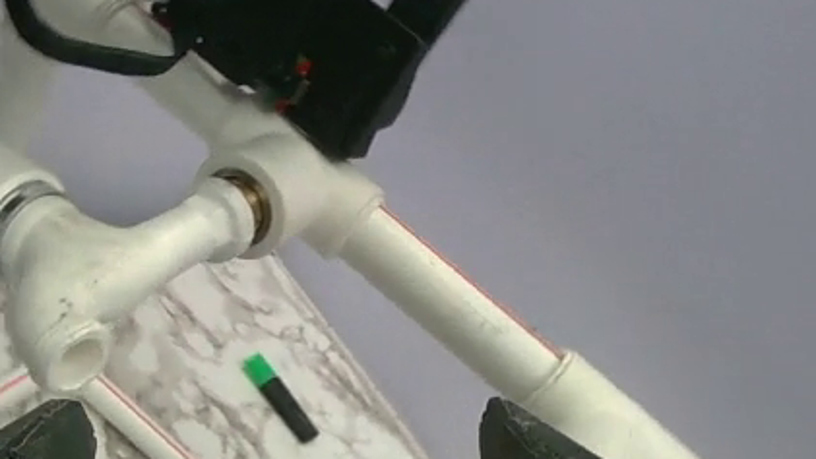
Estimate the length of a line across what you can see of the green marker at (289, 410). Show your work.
Physical size ≈ 10.4 cm
Opposite edges: (250, 359), (311, 439)
Size in pixels = sqrt((311 - 250)^2 + (439 - 359)^2) = 101 px
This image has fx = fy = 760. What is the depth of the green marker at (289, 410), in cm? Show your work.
Distance from the camera = focal length * physical size / size in pixels = 760 * 10.4 / 101 = 78.3 cm
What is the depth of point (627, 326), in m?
0.685
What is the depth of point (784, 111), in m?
0.582
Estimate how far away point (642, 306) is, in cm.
67.3
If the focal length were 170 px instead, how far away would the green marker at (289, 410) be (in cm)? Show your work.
Distance from the camera = focal length * physical size / size in pixels = 170 * 10.4 / 101 = 17.5 cm
